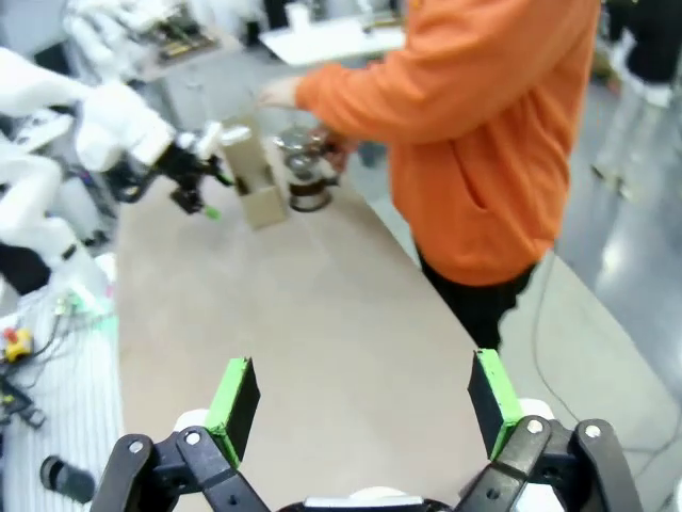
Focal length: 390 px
Operator: Compared with point (467,252), is point (379,169) farther from the camera? Reply YES or NO.
Robot: YES
Operator: From this vantage point, how far off is point (417,173)? Answer in cm.
Robot: About 60.3 centimetres
Operator: What's the z-distance of point (124,289) from the camera? Answer in cm.
Robot: About 76.7 centimetres
Operator: What's the distance between point (124,289) and point (464,242)? Answer in cm.
Robot: About 70.6 centimetres
Operator: How far is point (379,169) to point (582,168)? Answer in cm.
Robot: About 150.1 centimetres
